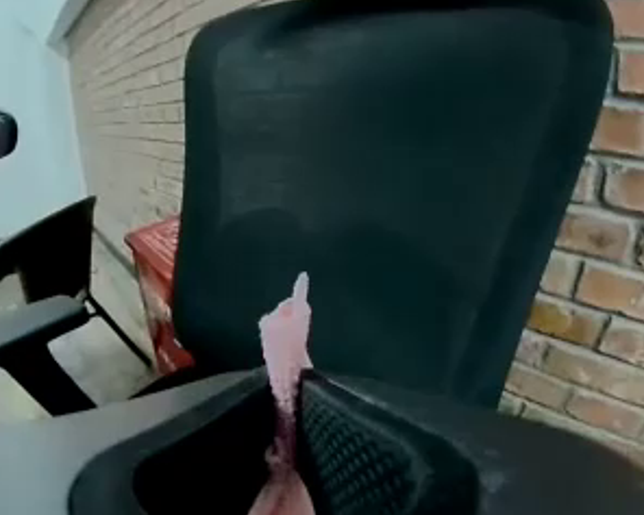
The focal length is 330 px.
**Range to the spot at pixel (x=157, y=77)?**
It's roughly 96.8 centimeters from the lens.

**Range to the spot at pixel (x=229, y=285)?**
It's roughly 48.5 centimeters from the lens.

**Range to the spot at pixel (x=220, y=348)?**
It's roughly 49.3 centimeters from the lens.

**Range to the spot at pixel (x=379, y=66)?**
It's roughly 36.5 centimeters from the lens.

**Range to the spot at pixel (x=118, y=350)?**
It's roughly 123.2 centimeters from the lens.

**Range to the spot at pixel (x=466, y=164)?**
It's roughly 33.7 centimeters from the lens.

